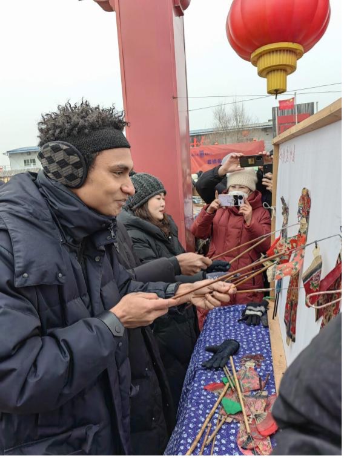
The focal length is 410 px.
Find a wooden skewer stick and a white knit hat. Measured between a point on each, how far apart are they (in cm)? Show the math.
Wooden skewer stick: pixel (240, 270), depth ≈ 117.8 cm
White knit hat: pixel (243, 178), depth ≈ 247.7 cm
Difference in the image plane ≈ 48.6 cm
Depth difference = 247.7 - 117.8 = 129.9 cm
Distance = √(difference in the image plane² + depth difference²) = √(48.6² + 129.9²) = 138.7 cm
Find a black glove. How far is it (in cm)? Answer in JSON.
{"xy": [221, 354], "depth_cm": 156.8}
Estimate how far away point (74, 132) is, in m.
1.14
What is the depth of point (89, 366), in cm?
102.5
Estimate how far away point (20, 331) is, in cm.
96.7
